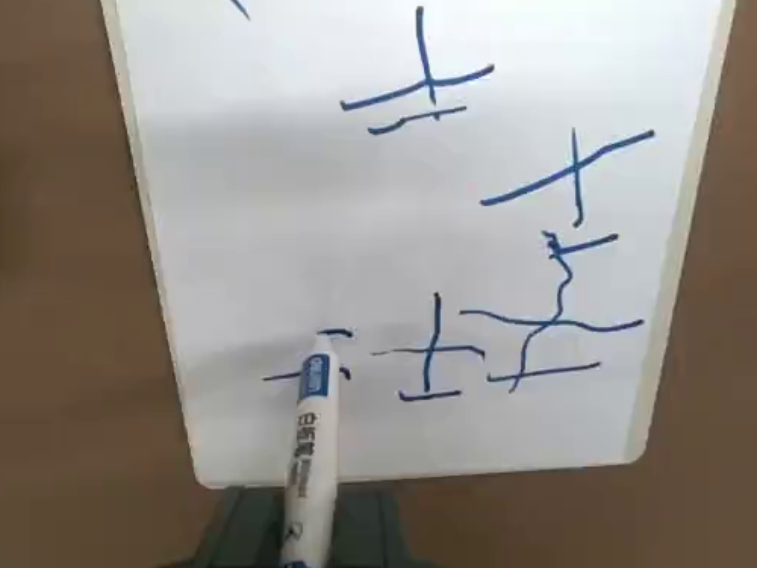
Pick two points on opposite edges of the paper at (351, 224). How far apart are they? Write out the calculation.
Real size: about 21.9 cm
Endpoints: (149, 224), (688, 224)
Size in the image = 688 - 149 = 539 px
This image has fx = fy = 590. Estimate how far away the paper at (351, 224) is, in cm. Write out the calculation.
Distance from the camera = focal length * real size / size in the image = 590 * 21.9 / 539 = 24.0 cm
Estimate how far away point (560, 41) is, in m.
0.208
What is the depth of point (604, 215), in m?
0.236
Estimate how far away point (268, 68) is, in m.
0.209
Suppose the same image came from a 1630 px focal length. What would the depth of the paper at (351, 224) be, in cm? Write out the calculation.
Distance from the camera = focal length * real size / size in the image = 1630 * 21.9 / 539 = 66.2 cm
